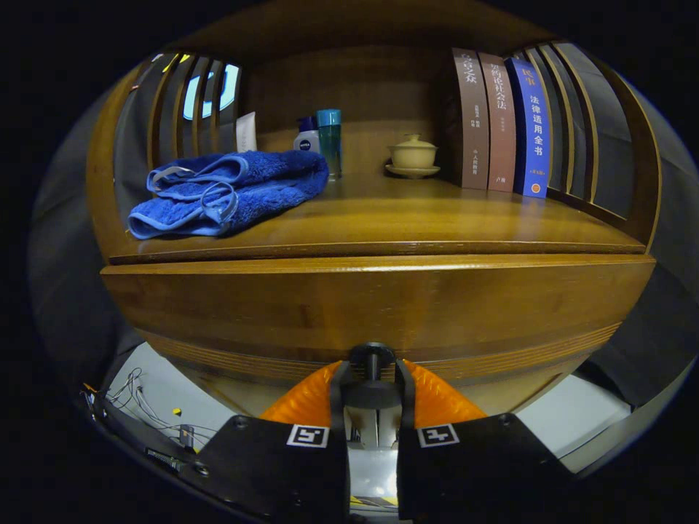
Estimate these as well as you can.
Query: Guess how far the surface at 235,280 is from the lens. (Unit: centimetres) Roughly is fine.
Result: It's 11 centimetres away.
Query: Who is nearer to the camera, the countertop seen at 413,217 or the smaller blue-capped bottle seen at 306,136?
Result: Looks like the countertop.
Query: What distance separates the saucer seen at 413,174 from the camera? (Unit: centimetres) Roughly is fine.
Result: The saucer seen at 413,174 sits about 33 centimetres away.
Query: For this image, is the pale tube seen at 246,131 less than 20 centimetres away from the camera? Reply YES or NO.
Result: NO
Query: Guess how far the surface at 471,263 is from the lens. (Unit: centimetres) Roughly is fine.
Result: Depth: 10 centimetres.
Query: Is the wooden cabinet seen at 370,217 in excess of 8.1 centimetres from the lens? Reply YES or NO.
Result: YES
